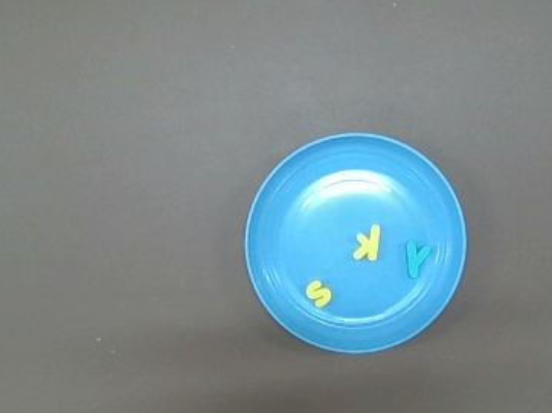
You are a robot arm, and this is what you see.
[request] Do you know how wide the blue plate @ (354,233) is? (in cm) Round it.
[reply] Around 20 cm across.
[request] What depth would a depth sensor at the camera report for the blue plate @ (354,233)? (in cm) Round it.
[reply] It's 54 cm away.
